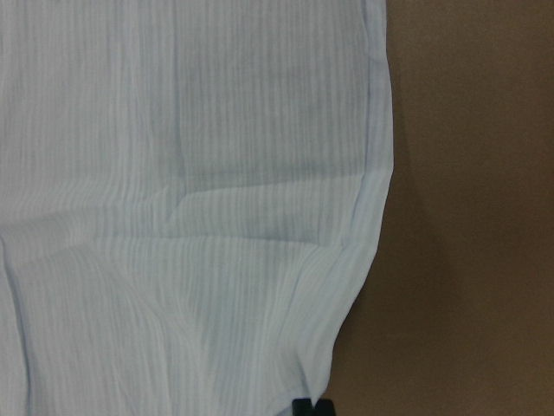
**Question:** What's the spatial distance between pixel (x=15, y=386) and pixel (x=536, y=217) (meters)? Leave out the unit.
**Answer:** 0.341

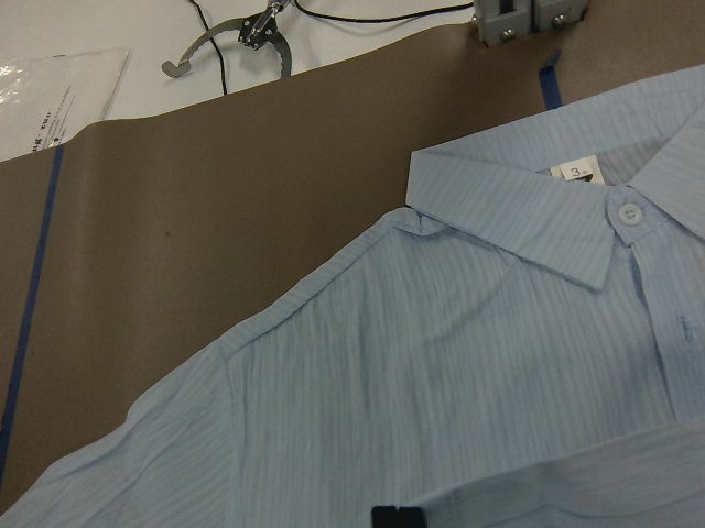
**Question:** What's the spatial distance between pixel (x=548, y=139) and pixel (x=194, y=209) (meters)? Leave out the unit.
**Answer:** 0.246

